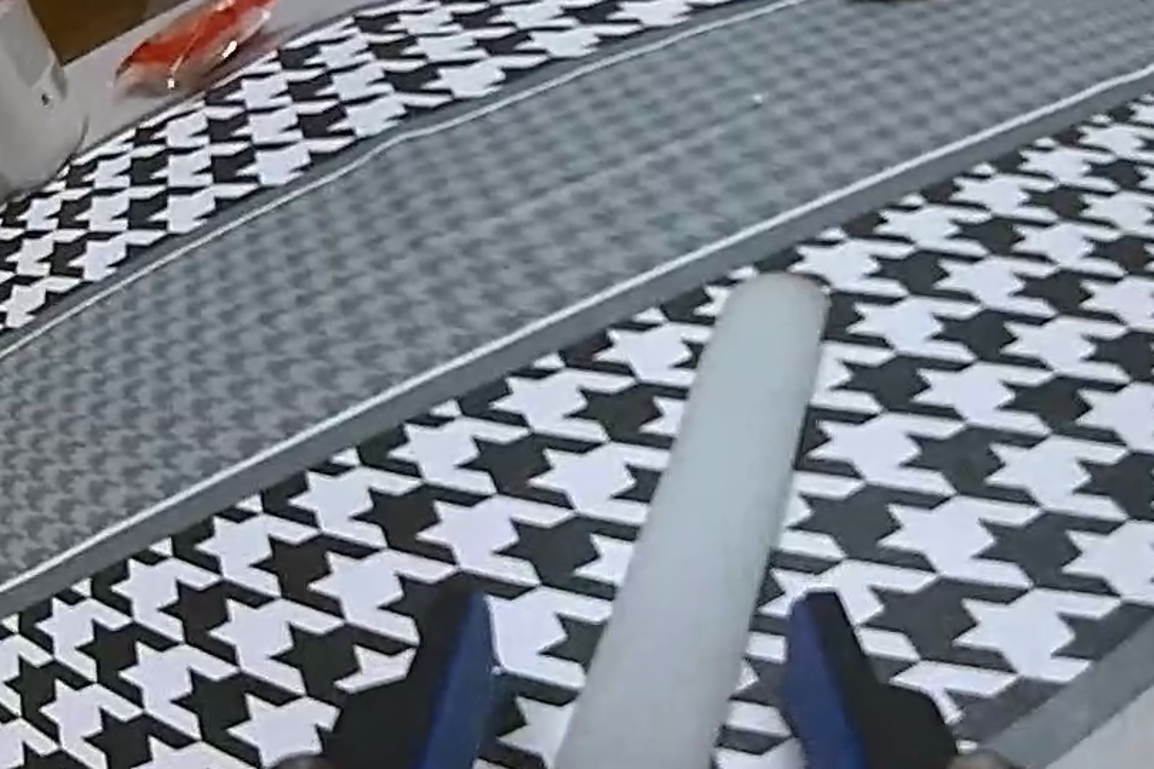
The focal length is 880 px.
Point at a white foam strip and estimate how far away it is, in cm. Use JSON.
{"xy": [638, 746], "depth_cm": 12.5}
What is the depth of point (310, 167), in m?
0.269
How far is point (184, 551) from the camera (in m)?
0.173
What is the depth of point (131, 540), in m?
0.177
